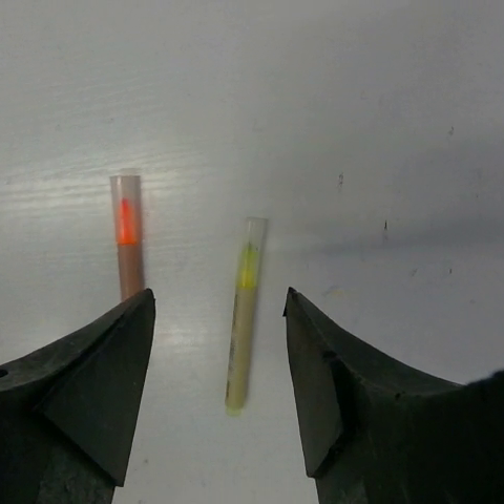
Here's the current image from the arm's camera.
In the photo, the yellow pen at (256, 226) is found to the right of the gripper.
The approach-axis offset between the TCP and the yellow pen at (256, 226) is three inches.
